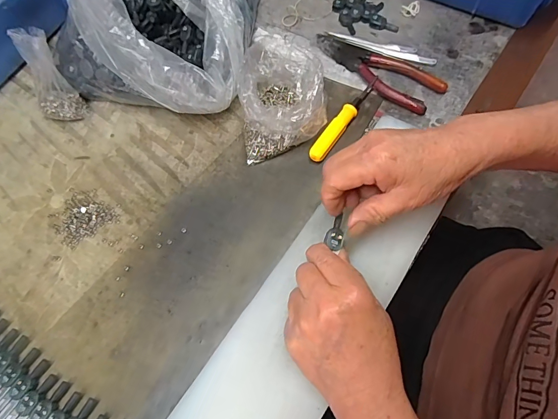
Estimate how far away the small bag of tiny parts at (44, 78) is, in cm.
39.2
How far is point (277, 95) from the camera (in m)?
0.348
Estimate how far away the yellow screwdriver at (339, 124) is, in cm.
37.5
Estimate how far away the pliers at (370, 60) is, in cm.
40.3
